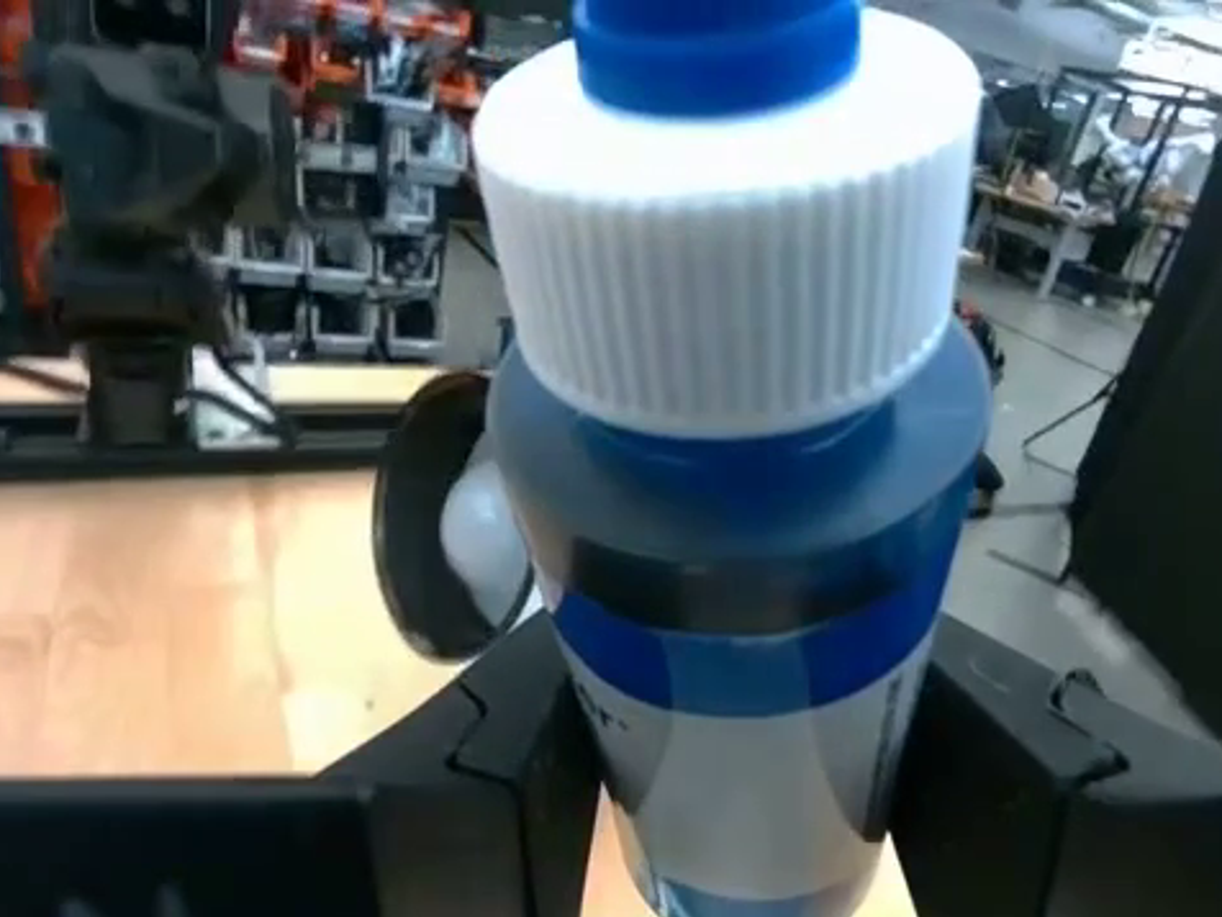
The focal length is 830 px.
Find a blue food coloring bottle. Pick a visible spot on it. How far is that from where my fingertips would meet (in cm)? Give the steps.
Where the fingertips would meet: at (730, 608), depth ≈ 10.9 cm
Blue food coloring bottle: at (727, 386), depth ≈ 4.6 cm
Forward = object depth - fingertip depth = 4.6 - 10.9 = -6.3 cm
Right of the fingertips ≈ -0.6 cm
Down from the fingertips ≈ -2.3 cm
Straight-line distance = √(forward² + right² + down²) = √((-6.3)² + (-0.6)² + (-2.3)²) = 6.7 cm
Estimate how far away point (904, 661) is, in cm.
6.3
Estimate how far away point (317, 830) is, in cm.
3.5
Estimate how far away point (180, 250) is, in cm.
47.6
